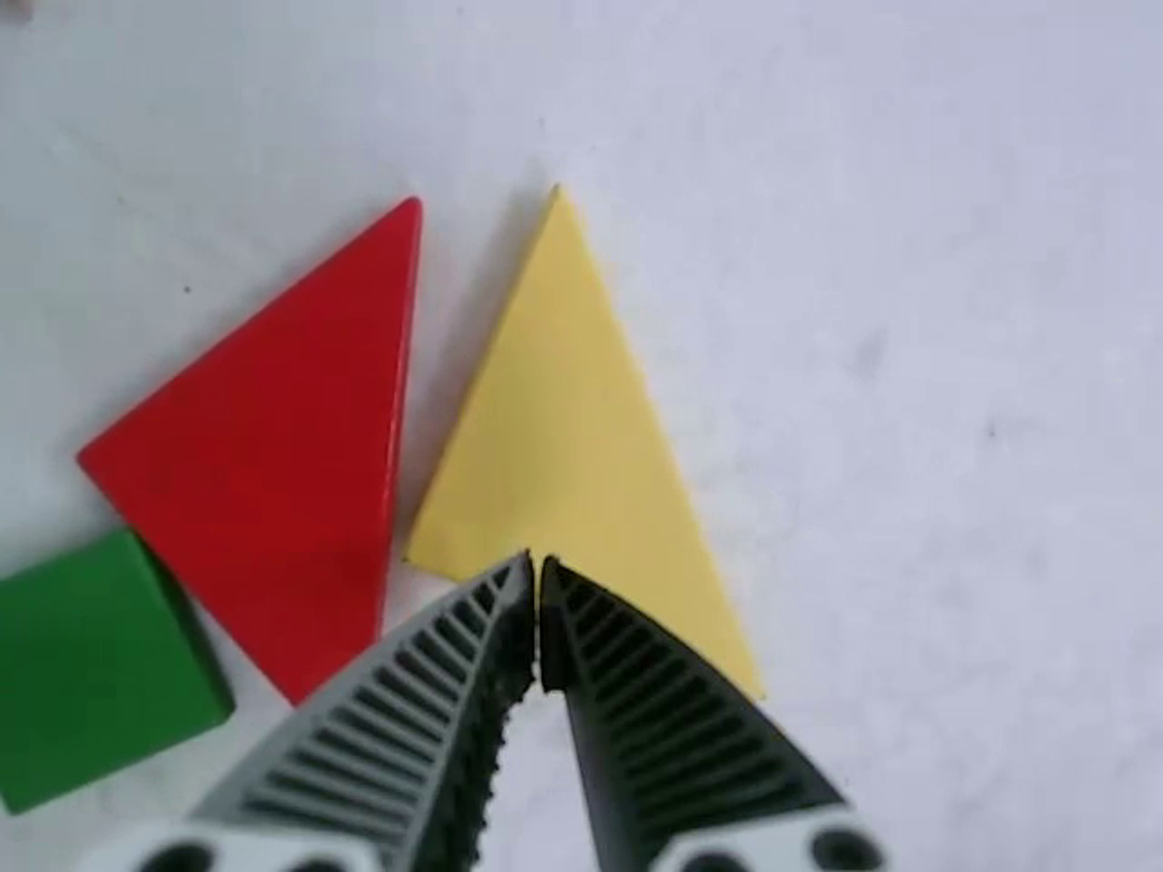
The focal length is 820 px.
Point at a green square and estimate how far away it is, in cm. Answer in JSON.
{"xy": [89, 663], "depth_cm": 12.1}
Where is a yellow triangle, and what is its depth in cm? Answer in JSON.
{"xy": [571, 453], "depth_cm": 12.9}
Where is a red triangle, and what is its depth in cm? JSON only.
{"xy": [273, 473], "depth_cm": 12.5}
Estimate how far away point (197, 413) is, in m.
0.124
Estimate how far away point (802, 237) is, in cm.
13.9
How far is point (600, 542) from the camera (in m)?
0.132
